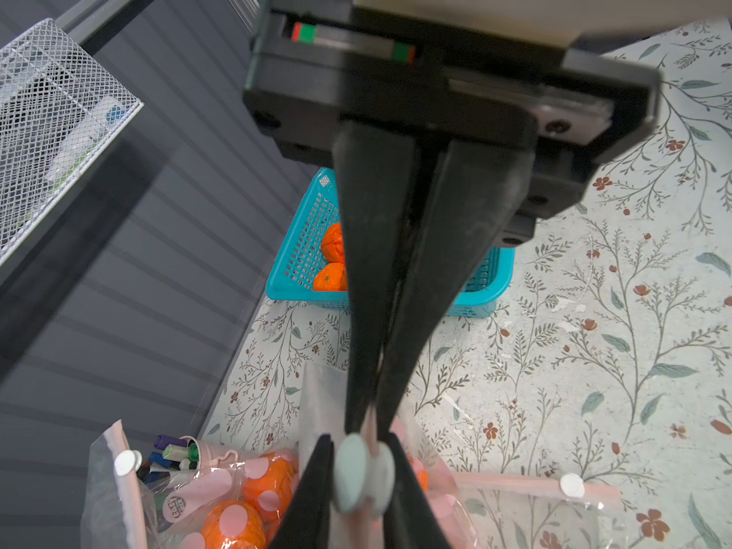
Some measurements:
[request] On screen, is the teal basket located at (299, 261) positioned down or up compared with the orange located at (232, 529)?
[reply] up
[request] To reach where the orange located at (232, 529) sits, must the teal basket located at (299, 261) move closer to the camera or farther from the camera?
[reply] closer
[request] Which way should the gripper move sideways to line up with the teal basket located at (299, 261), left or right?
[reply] left
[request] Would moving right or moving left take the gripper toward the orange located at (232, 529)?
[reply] left
